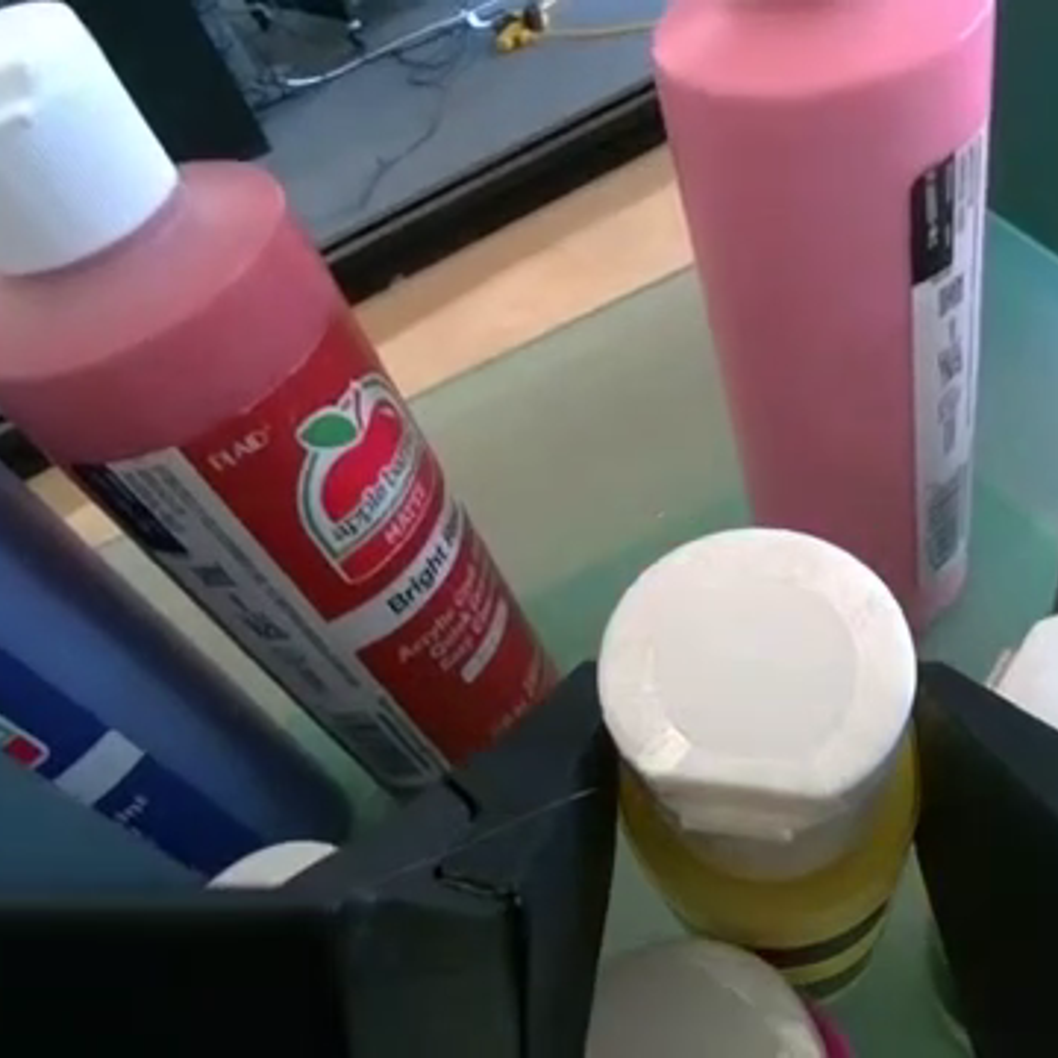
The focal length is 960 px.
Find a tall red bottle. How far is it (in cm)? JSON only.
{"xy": [154, 336], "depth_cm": 11.9}
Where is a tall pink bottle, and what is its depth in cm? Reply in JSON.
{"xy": [821, 89], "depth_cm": 12.3}
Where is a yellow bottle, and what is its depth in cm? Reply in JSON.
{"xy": [756, 674], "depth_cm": 8.1}
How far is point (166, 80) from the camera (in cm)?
230.1
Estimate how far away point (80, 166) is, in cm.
11.4
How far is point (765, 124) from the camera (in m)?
0.128
